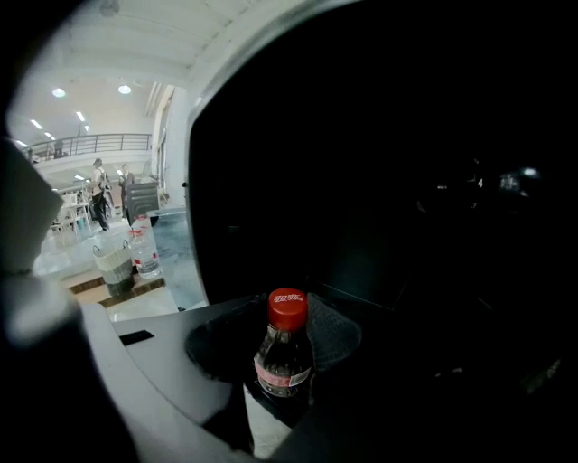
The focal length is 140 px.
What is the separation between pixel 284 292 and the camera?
3.95 inches

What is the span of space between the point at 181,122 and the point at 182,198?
3.668ft

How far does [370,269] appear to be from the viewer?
30.5 cm

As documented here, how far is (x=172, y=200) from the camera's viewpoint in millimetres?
1920

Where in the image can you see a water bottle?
[142, 247]

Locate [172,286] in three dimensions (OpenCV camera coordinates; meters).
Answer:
(-0.876, 0.440, 0.808)

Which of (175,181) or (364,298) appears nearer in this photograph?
(364,298)

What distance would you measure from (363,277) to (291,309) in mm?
306

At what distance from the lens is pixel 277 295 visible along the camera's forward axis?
0.098 m

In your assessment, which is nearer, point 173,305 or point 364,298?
point 364,298

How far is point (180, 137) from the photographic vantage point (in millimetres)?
1402

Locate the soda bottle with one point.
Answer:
(284, 361)

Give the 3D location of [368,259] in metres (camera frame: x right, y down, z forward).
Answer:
(0.198, 0.079, 0.306)

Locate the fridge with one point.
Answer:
(406, 181)

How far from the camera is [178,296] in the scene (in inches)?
33.14

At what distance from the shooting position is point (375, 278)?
11.83 inches

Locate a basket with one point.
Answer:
(115, 264)

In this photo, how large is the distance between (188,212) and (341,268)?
1.197 feet

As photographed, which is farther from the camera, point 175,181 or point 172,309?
point 175,181

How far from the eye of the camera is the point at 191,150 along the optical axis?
0.144m
